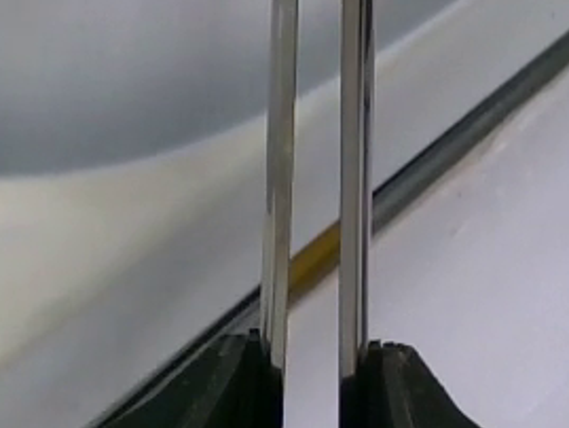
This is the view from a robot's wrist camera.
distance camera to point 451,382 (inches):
14.2
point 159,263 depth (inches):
11.0
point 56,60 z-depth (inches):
8.9
